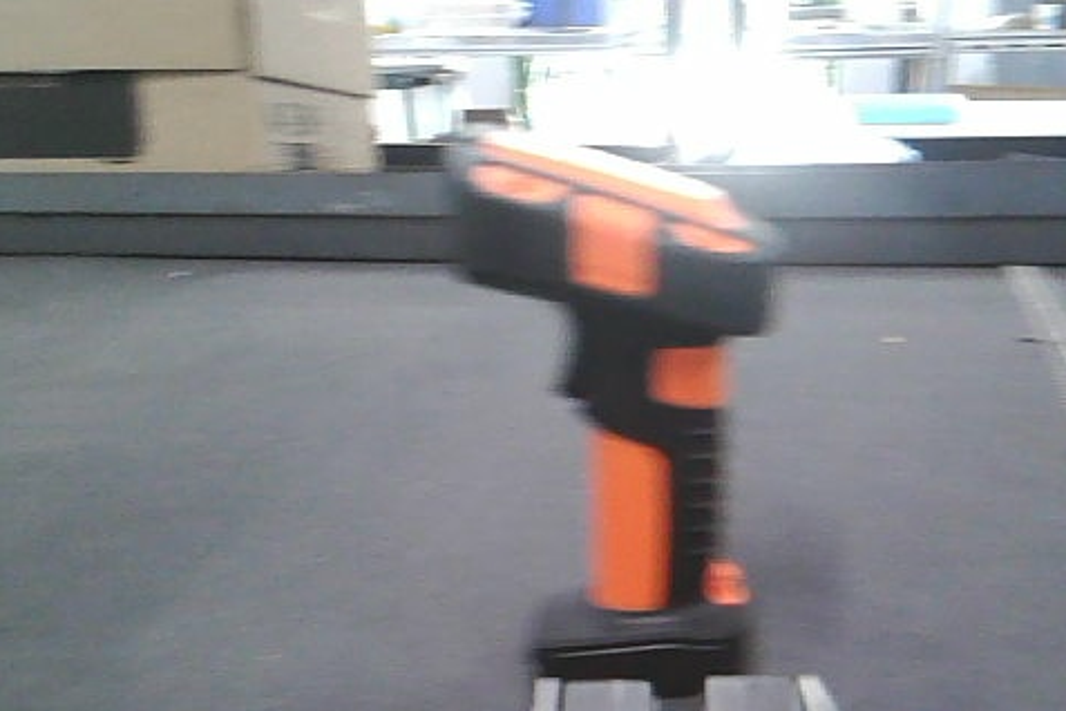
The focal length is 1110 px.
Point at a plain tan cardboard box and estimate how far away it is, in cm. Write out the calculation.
Pixel: (235, 119)
Edges: (167, 74), (167, 171)
Size in the image = 171 - 74 = 97 px
Physical size ≈ 8.5 cm
Depth = focal length × physical size / size in the image = 1110 × 8.5 / 97 = 97.3 cm
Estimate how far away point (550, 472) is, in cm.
55.8
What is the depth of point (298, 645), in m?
0.418
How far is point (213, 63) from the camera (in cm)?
98.9
